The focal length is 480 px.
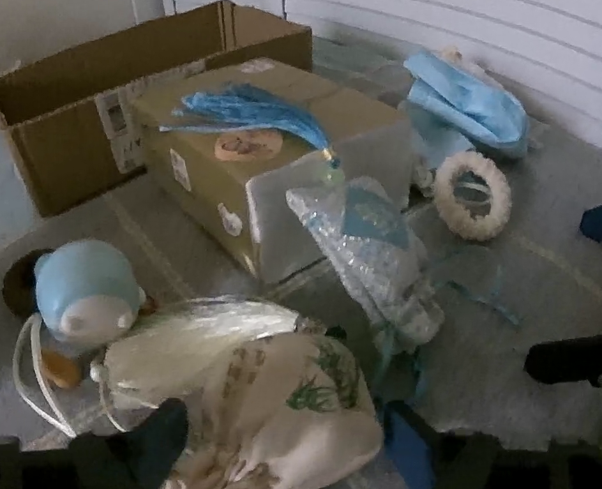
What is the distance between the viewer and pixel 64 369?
17.9cm

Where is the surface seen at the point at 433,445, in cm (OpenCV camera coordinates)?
(3.1, 4.6, 10.0)

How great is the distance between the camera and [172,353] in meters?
0.180

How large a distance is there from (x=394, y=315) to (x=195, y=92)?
0.165 meters

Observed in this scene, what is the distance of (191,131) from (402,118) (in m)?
0.099

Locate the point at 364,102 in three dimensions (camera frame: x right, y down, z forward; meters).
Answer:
(0.032, -0.071, 0.230)

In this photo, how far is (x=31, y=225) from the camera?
0.273 metres

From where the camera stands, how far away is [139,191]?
0.288 m

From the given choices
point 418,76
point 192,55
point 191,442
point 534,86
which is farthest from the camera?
point 192,55

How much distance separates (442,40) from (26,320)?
40.6 cm

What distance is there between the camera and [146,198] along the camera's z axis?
0.922 ft

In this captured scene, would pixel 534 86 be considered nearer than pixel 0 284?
No

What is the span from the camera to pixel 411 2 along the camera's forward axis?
413 millimetres

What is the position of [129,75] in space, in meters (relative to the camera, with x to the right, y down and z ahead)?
(-0.147, -0.150, 0.379)

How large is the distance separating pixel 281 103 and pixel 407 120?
0.059m

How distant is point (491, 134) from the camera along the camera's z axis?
25.1 centimetres

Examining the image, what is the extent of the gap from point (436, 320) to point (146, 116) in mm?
182

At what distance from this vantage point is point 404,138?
0.728ft

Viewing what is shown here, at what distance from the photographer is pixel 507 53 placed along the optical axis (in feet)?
1.180

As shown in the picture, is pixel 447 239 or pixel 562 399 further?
pixel 447 239

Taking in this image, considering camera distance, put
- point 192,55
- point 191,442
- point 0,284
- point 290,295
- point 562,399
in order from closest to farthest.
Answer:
point 191,442 → point 562,399 → point 290,295 → point 0,284 → point 192,55

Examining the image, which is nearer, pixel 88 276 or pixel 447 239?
pixel 88 276

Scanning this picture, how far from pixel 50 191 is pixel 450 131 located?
241mm
